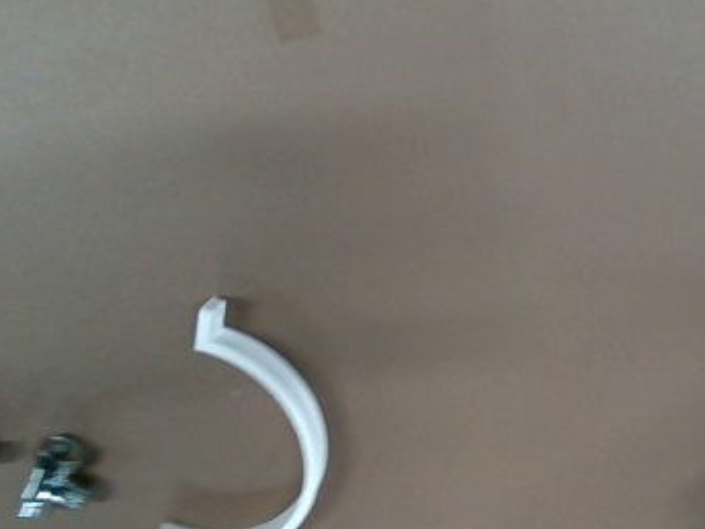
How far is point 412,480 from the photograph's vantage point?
19.54 inches

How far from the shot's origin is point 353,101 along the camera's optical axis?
17.14 inches

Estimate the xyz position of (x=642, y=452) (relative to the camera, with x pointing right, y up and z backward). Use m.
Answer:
(0.178, -0.115, -0.463)

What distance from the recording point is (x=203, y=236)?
0.473 metres

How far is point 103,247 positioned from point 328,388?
6.09 inches

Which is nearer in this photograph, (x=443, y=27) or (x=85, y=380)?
(x=443, y=27)

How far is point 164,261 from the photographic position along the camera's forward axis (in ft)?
1.582

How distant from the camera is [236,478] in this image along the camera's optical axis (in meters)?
0.518

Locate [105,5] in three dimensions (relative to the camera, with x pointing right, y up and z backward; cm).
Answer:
(-12.6, 13.3, -44.6)

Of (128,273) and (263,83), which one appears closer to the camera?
(263,83)

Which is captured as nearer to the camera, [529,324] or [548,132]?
[548,132]

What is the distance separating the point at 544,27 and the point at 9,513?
464mm

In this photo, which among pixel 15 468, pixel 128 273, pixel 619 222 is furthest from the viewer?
pixel 15 468

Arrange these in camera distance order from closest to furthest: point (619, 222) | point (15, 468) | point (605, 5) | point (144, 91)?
point (605, 5) < point (619, 222) < point (144, 91) < point (15, 468)

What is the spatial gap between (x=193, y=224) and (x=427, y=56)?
162 mm

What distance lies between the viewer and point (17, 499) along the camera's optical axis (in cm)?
55.1

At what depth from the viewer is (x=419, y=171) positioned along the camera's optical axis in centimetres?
44.0

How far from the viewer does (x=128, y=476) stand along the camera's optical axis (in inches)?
20.91

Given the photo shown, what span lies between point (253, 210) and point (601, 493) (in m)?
0.273

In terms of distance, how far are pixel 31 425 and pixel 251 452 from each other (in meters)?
0.144

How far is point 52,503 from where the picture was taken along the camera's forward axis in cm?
53.2

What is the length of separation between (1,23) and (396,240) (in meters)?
0.237

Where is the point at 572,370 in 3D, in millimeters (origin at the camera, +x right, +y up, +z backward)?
(130, -62, -456)
